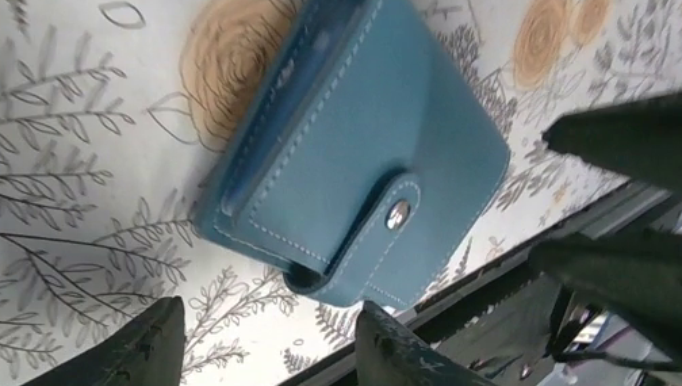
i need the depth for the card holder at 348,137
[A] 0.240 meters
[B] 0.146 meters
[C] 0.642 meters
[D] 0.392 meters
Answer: [B]
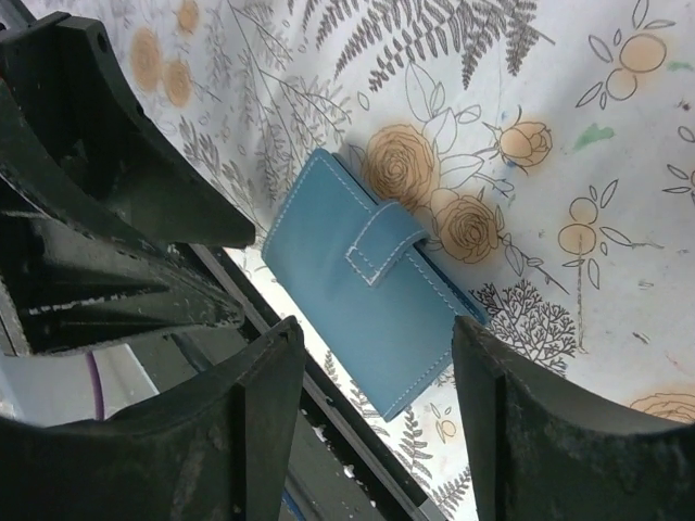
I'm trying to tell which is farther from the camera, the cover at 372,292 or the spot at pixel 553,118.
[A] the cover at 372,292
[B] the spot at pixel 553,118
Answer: [A]
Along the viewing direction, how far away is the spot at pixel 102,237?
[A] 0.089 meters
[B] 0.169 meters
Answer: [B]
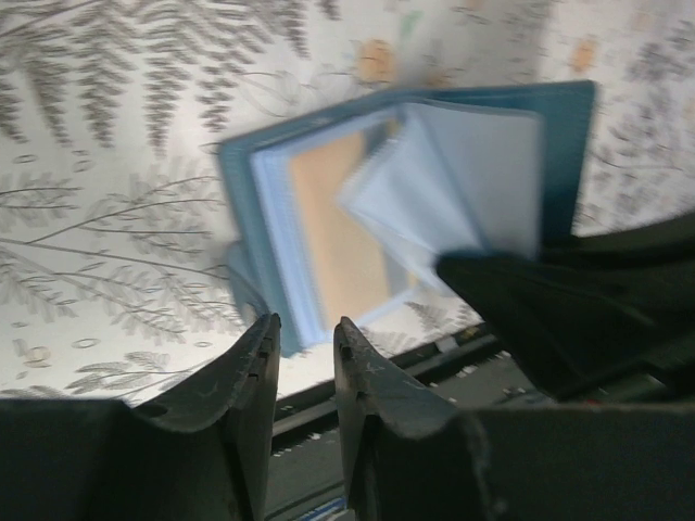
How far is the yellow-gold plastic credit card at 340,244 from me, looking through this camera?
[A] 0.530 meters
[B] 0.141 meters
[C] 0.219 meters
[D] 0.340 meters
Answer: [C]
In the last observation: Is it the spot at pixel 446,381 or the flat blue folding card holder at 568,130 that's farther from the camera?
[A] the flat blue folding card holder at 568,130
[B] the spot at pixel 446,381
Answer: [B]
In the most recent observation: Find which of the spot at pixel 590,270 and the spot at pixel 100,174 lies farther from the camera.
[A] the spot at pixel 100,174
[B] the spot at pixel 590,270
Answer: [B]
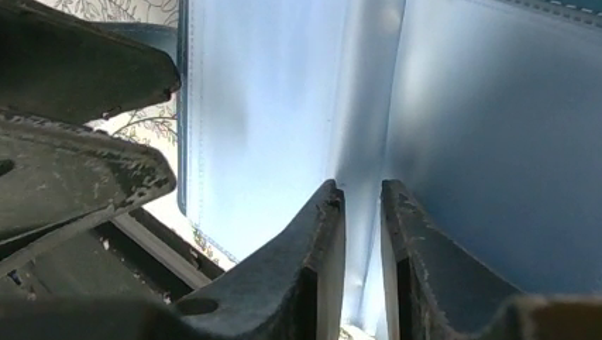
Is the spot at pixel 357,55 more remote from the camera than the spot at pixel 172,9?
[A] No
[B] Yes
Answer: [A]
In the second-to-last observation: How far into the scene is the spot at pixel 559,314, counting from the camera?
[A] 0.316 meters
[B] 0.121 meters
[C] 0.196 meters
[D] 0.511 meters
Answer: [C]
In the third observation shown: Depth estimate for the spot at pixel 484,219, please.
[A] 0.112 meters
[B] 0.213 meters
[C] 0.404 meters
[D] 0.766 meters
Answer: [B]
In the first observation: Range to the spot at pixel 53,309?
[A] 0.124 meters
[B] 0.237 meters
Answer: [A]
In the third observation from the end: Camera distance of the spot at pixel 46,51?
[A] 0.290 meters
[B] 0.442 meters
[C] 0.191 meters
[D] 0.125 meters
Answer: [C]
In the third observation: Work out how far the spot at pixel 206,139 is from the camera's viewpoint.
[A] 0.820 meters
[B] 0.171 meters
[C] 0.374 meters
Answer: [B]
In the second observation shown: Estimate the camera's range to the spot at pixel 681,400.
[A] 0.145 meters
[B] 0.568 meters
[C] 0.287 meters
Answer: [A]
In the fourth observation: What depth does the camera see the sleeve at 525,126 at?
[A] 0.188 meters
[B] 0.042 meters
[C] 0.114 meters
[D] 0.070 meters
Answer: [C]
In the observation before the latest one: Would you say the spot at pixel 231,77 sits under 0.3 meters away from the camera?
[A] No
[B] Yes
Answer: [B]
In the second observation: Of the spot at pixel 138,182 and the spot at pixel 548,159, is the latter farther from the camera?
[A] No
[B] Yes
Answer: [A]
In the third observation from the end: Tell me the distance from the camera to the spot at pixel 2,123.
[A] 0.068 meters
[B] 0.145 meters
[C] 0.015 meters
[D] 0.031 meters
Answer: [B]
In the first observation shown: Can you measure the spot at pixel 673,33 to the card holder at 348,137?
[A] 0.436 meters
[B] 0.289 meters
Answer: [B]
